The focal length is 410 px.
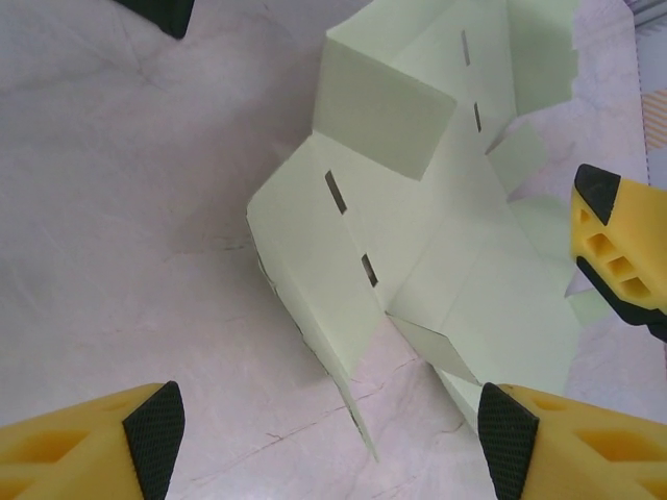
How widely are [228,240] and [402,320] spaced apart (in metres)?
0.098

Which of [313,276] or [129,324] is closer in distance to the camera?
[129,324]

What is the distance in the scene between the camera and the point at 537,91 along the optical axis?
29.7cm

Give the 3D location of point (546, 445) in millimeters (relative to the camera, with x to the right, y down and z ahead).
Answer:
(35, 31, 64)

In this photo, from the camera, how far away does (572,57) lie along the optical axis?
0.274 m

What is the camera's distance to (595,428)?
64 millimetres

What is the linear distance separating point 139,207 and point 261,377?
0.079 meters

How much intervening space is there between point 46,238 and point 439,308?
0.621 ft

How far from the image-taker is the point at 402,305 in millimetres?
218

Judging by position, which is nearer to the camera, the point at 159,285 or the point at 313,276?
the point at 159,285

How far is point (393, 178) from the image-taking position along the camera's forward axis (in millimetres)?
203

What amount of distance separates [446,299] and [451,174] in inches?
2.99

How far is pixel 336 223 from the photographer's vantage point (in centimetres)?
17.3

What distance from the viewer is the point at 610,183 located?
0.172 metres

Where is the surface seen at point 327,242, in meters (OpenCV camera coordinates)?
(0.000, -0.004, 0.170)

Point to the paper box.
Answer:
[418,229]

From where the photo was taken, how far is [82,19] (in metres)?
0.135

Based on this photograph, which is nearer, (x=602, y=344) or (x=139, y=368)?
(x=139, y=368)
